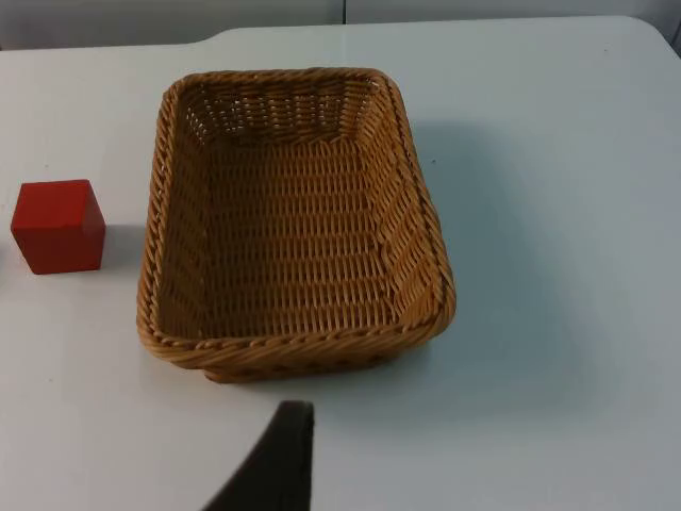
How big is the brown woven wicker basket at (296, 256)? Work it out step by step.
Physical size ~ 19.8 cm
Opposite edges: (147, 229), (436, 219)
Size in pixels = sqrt((436 - 147)**2 + (229 - 219)**2) = 289 px
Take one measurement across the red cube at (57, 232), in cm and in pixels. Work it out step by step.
Physical size ~ 6.7 cm
Opposite edges: (55, 182), (60, 271)
Size in pixels = sqrt((60 - 55)**2 + (271 - 182)**2) = 89 px
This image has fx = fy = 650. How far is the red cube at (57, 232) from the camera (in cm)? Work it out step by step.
Depth = focal length * physical size / size in pixels = 650 * 6.7 / 89 = 48.9 cm
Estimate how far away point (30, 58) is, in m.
0.694
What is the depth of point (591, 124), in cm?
63.2
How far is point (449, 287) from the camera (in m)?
0.415
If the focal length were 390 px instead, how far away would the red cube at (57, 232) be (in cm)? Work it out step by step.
Depth = focal length * physical size / size in pixels = 390 * 6.7 / 89 = 29.4 cm
